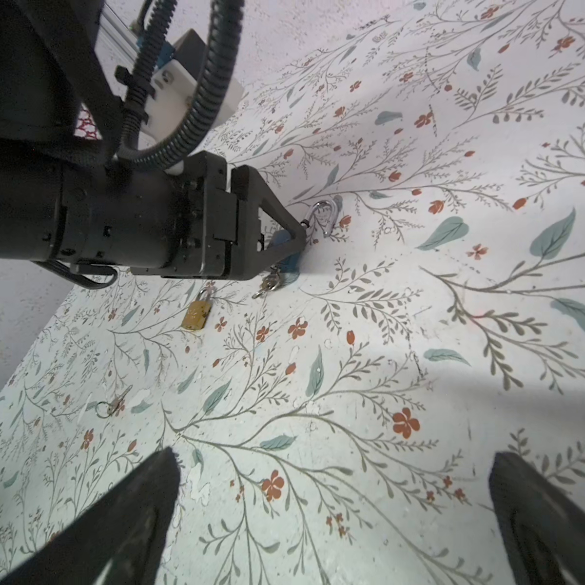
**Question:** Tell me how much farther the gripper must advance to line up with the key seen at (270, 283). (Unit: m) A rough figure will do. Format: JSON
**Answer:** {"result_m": 0.19}

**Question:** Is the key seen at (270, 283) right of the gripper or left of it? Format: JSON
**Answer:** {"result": "left"}

